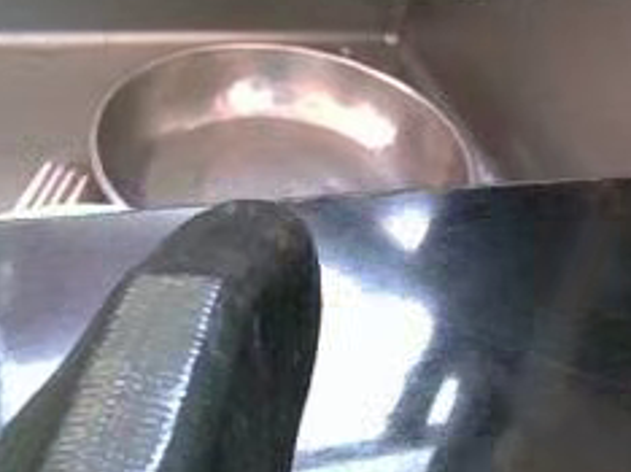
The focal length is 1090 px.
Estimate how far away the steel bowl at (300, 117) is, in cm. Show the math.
Actual span ≈ 16.8 cm
Edge pixels: (93, 132), (437, 108)
Span in the image = √((437 − 93)² + (132 − 108)²) = 345 px
Distance = focal length × actual span / span in the image = 1090 × 16.8 / 345 = 53.1 cm
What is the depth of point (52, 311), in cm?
12.4
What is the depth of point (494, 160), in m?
0.559
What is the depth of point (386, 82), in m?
0.560
